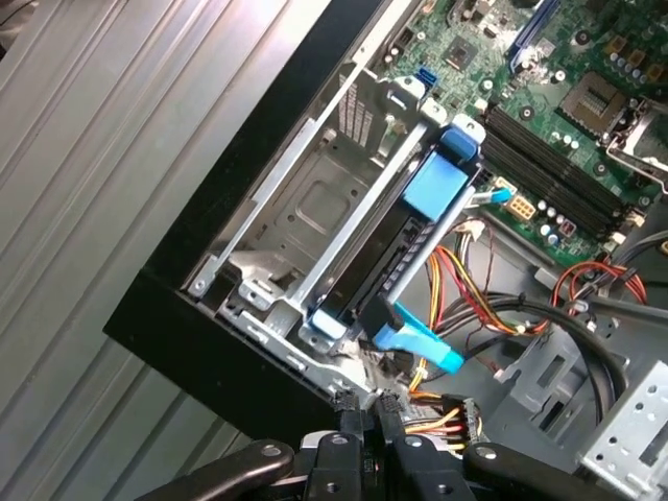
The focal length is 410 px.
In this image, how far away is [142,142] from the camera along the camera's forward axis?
14.12 inches

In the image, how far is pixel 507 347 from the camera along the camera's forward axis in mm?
352

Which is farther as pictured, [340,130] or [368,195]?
[340,130]

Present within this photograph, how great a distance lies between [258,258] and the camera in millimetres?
261

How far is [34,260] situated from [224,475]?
366 mm

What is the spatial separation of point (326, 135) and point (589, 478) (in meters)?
0.294

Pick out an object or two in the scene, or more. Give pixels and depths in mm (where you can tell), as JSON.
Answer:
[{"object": "disk", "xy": [407, 245], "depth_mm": 202}, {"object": "blue flat cable", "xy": [423, 336]}, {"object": "case", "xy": [235, 177], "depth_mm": 181}]

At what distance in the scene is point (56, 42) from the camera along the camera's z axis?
14.04 inches

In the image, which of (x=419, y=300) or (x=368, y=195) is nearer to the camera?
(x=368, y=195)

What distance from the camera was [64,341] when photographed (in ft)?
1.202

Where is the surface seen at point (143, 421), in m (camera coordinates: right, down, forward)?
(-0.170, 0.148, 0.366)

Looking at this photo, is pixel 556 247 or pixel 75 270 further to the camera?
pixel 75 270

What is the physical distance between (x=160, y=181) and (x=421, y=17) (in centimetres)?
25.9

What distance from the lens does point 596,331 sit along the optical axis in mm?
296

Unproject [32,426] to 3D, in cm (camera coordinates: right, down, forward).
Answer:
(-27.1, 15.4, 36.8)

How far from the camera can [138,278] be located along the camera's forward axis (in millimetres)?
183

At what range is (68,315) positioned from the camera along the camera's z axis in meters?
0.366

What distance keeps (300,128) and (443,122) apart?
0.068 meters
